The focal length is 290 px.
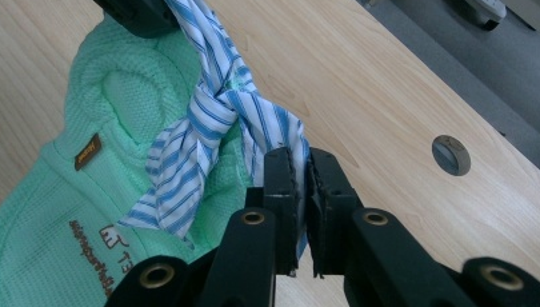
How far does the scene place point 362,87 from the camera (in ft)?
1.070

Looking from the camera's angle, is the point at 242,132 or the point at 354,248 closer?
the point at 354,248

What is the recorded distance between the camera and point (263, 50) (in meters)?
0.318

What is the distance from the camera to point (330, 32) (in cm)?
35.1

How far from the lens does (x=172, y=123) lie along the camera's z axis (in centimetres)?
12.5

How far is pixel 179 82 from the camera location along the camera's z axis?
12.6 centimetres

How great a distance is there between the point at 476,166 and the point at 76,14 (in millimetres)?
447

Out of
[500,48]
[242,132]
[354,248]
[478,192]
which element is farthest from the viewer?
[500,48]

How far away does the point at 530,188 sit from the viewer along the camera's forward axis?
1.047 ft

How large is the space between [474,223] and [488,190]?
0.048 m

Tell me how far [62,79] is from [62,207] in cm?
13.5

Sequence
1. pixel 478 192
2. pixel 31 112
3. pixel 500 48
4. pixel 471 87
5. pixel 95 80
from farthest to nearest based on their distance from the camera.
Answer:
pixel 500 48, pixel 471 87, pixel 478 192, pixel 31 112, pixel 95 80

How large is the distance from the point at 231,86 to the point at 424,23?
1439mm

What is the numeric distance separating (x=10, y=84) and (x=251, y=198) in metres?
0.279

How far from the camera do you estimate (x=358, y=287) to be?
0.068 metres

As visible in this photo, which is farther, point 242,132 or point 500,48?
point 500,48

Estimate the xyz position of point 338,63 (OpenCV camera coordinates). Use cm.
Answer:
(7.8, -10.4, 33.3)

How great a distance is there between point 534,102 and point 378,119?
1329 mm

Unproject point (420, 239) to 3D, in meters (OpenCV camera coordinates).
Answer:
(0.140, 0.080, 0.267)

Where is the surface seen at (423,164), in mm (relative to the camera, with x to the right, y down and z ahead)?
(161, 12, 301)

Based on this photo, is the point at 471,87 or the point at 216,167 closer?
the point at 216,167

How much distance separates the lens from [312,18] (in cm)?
35.5

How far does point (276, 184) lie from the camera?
0.076 meters
